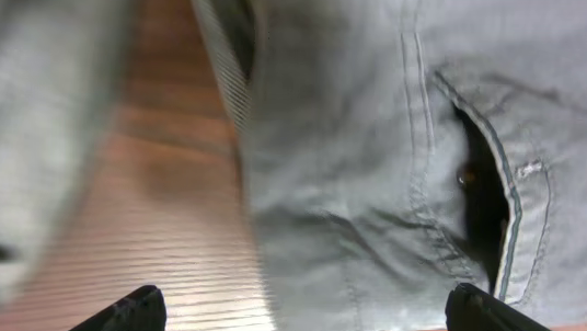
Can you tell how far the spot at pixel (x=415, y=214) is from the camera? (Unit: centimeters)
Seen from the camera, the spot at pixel (x=415, y=214) lies at a depth of 20.3 centimeters.
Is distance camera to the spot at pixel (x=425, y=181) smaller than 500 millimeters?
yep
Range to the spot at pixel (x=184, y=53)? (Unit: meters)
From the viewpoint of this photo, the spot at pixel (x=184, y=53) is 0.186 meters away.
